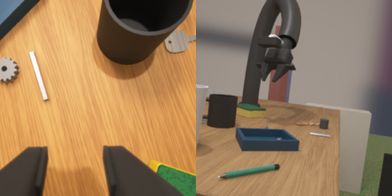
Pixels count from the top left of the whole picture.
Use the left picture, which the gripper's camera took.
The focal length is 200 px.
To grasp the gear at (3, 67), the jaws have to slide left.
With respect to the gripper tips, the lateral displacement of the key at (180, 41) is 0.12 m right.
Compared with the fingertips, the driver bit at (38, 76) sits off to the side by 0.04 m left.
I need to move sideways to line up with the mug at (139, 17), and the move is 0.08 m right.
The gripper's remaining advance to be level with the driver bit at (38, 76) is 0.14 m.
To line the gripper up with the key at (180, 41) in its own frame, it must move 0.02 m up.
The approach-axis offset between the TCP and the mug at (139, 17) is 0.18 m.
